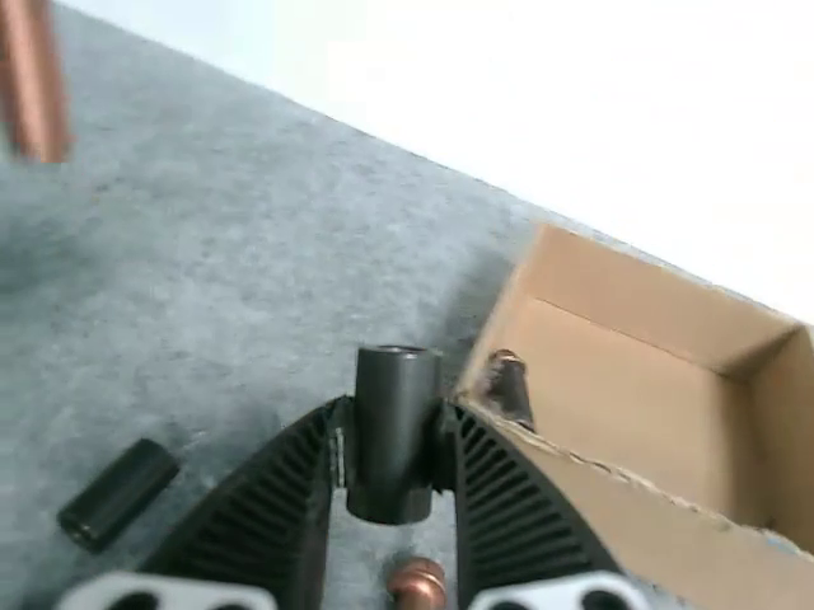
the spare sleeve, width 0.7in
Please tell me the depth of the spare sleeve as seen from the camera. 7.4in
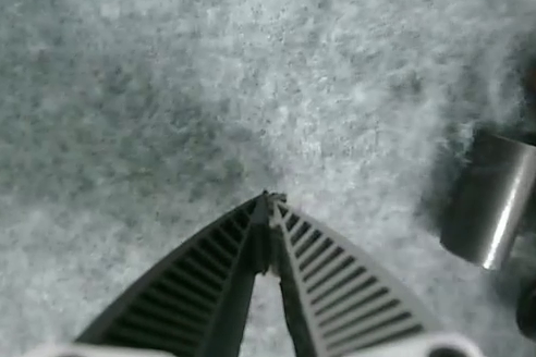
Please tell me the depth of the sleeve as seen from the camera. 5.0in
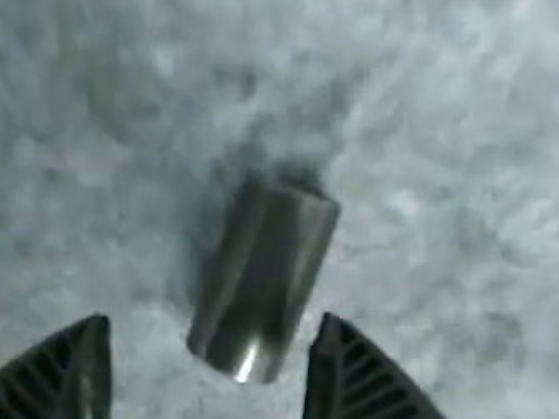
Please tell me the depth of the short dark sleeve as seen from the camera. 5.4in
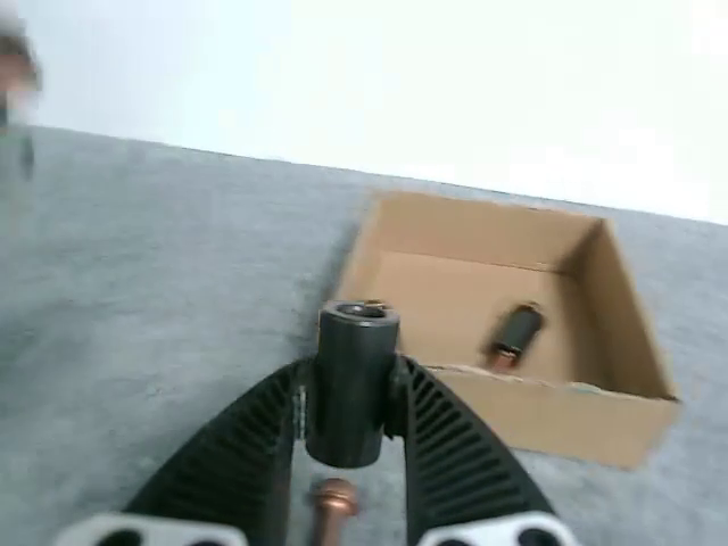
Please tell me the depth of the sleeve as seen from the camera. 4.6in
